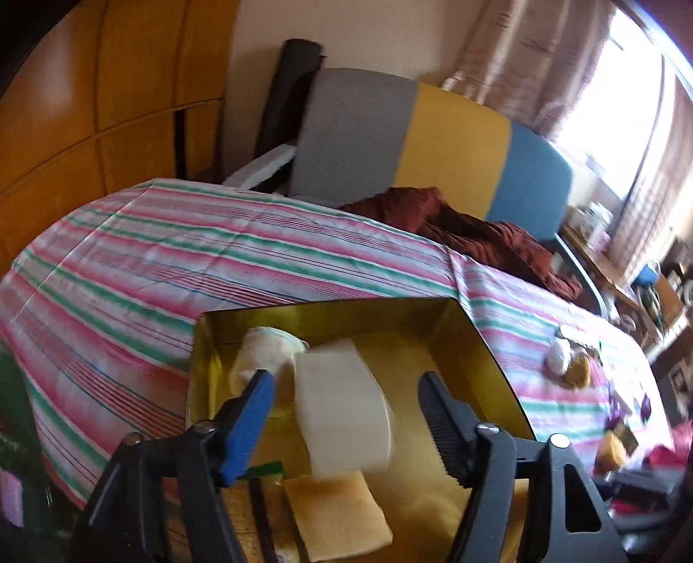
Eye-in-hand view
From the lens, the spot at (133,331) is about 23.6 cm away.
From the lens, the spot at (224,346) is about 24.7 cm away.
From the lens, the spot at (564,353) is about 29.8 cm away.
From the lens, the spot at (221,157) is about 113.1 cm away.
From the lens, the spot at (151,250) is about 33.2 cm away.
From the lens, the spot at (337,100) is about 74.9 cm away.
